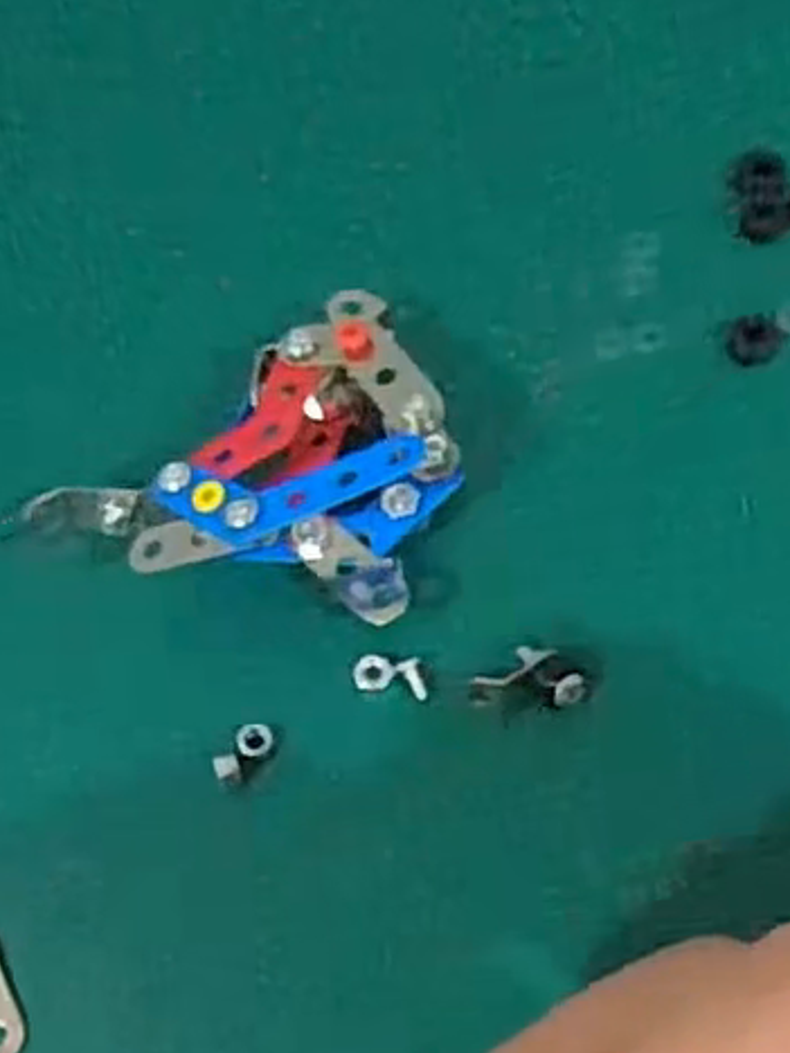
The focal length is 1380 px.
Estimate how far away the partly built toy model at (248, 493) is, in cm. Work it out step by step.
Edges: (36, 527), (377, 296)
Physical size ≈ 7.7 cm
Apparent size = √((377 − 36)² + (527 − 296)²) = 412 px
Depth = focal length × physical size ÷ apparent size = 1380 × 7.7 ÷ 412 = 25.8 cm
